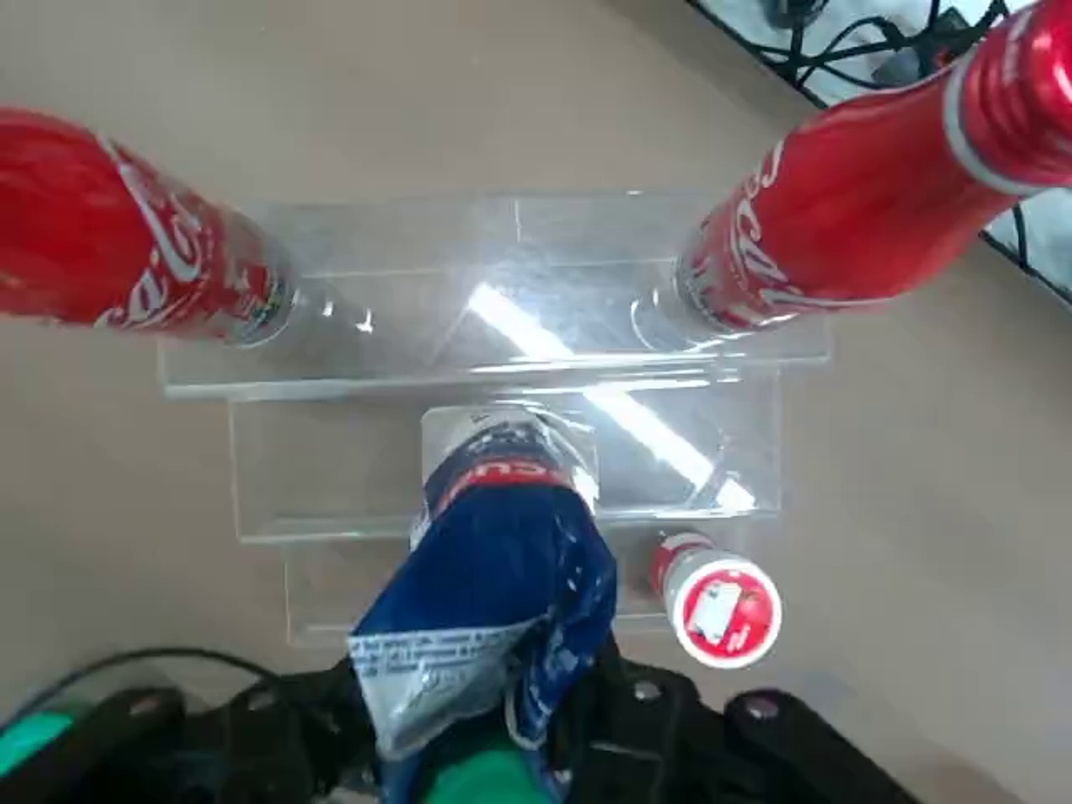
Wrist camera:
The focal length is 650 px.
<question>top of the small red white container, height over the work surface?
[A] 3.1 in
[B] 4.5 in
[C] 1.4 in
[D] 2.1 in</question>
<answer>B</answer>
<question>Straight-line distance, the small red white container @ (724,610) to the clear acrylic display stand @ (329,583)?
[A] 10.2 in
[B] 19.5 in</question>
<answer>A</answer>
